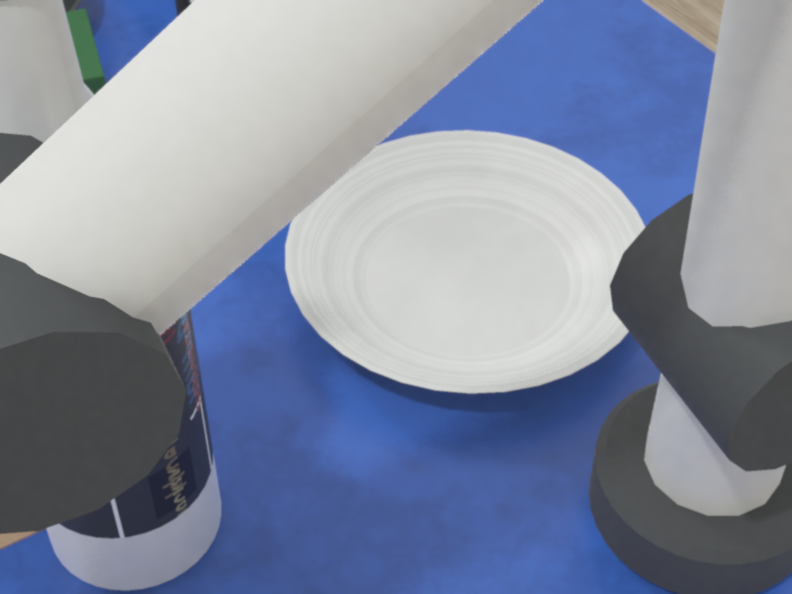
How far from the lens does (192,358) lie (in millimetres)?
532

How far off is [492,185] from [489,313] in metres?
0.089

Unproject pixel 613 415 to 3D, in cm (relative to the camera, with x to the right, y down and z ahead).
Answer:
(9.6, 5.2, 61.5)

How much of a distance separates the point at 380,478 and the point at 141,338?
0.297 metres

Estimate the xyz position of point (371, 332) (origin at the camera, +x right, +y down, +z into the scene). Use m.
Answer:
(-0.012, 0.018, 0.681)

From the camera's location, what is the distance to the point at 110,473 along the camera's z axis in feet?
1.242

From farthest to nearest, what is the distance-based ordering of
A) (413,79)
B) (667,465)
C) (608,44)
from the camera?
(608,44) → (667,465) → (413,79)

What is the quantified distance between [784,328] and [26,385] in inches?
10.62

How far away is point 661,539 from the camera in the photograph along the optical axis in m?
0.572

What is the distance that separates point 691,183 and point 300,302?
0.239 m

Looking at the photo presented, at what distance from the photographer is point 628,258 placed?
535 mm

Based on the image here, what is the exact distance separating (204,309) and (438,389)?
0.139 metres

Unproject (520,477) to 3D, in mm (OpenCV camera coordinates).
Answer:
(57, 82, 634)

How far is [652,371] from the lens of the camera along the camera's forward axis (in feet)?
2.219

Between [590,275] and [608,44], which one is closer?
[590,275]

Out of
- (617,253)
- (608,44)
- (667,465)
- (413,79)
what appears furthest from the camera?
(608,44)

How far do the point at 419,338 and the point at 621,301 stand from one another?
0.535 ft

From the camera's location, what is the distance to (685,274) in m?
0.509

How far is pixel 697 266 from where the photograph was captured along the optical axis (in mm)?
493

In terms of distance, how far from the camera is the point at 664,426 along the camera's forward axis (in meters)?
0.564

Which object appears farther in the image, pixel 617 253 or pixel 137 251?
pixel 617 253

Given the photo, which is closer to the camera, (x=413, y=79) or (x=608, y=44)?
(x=413, y=79)

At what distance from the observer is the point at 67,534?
0.570 meters
